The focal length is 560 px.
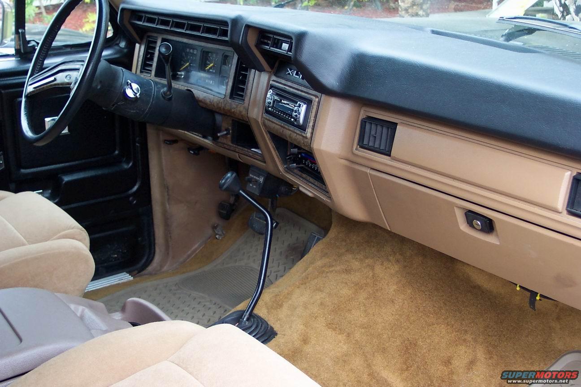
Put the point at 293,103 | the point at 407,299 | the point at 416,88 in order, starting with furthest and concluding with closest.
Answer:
the point at 407,299 → the point at 293,103 → the point at 416,88

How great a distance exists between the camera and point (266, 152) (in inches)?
79.4

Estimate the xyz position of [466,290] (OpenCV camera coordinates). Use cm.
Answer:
(64, 35, 203)

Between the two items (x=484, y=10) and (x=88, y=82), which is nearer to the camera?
(x=88, y=82)

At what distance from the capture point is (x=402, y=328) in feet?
6.40

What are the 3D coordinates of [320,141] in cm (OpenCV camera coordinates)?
(9, -15, 161)

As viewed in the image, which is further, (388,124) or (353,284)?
(353,284)

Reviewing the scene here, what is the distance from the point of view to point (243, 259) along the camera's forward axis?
2668mm

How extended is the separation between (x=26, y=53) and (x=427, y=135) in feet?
5.48

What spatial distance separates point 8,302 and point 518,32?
1.60m

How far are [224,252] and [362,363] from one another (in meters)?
1.10

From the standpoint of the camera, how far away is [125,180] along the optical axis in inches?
99.4

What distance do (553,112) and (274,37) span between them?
84 centimetres

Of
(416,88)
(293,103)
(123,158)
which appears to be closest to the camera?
(416,88)

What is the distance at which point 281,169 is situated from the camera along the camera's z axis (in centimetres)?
201

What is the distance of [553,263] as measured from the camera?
136cm

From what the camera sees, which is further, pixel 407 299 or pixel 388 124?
pixel 407 299

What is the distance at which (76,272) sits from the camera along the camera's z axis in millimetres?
1660

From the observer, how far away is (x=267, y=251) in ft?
7.20

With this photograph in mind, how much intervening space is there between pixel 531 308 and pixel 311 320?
2.50ft

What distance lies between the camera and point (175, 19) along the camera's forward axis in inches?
83.1

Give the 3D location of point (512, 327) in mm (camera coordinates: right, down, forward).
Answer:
(752, 453, 1890)

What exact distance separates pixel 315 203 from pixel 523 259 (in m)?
1.28
